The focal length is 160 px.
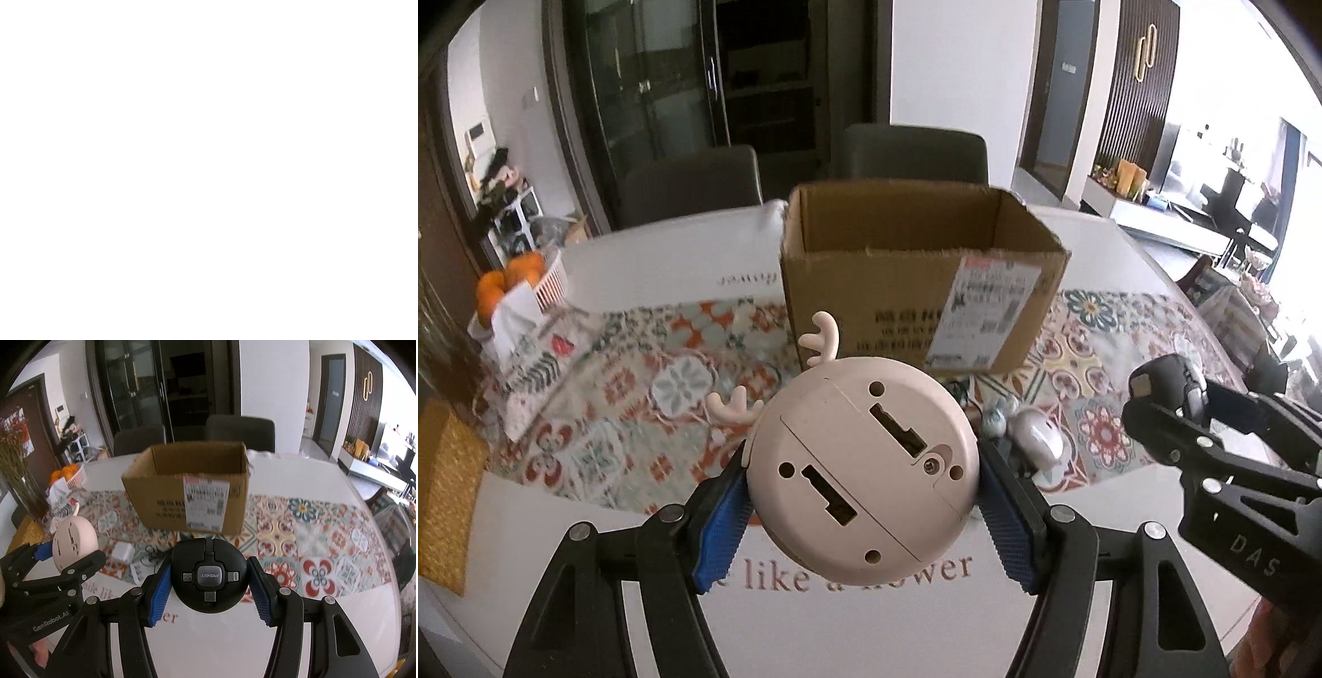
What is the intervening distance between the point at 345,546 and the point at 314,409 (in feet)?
12.250

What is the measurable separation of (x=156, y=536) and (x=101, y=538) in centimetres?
17.5

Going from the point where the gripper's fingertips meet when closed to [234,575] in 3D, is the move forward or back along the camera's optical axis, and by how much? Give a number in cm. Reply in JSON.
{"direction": "back", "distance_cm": 3.0}

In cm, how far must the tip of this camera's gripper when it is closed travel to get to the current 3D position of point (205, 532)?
21.4

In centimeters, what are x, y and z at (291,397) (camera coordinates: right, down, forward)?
(70.9, -104.9, 95.6)

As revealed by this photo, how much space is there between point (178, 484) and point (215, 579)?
0.189m

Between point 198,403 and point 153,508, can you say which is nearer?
point 153,508

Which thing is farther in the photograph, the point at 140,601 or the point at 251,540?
the point at 251,540

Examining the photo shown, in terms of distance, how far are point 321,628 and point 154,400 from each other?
1.853m

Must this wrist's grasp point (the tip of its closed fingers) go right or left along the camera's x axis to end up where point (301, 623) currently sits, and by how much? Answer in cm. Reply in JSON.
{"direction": "right", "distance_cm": 3.8}

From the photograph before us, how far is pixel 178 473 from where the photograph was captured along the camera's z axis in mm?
402

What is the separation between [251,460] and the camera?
22.60 inches

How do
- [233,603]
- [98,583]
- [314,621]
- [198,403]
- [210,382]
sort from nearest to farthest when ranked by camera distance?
1. [314,621]
2. [233,603]
3. [98,583]
4. [210,382]
5. [198,403]

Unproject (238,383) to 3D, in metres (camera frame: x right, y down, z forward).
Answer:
(0.236, -1.114, 0.962)

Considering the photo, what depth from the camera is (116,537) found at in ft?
1.204

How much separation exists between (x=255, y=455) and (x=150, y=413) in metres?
1.417

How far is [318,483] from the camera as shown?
1.548 ft

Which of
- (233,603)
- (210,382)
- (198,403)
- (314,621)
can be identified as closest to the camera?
(314,621)

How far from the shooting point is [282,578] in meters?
0.276

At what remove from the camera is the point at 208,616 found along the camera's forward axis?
9.51 inches

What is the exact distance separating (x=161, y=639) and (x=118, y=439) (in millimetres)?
963

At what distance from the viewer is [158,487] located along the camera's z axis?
25.9 cm

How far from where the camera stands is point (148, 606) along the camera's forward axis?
6.6cm

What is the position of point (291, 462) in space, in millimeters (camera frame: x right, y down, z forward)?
(330, -230, 565)

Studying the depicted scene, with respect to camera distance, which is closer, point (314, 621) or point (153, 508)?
point (314, 621)

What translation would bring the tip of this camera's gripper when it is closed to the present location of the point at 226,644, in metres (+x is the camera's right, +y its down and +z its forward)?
(0.026, 0.171, 0.075)

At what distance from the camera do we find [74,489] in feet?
1.456
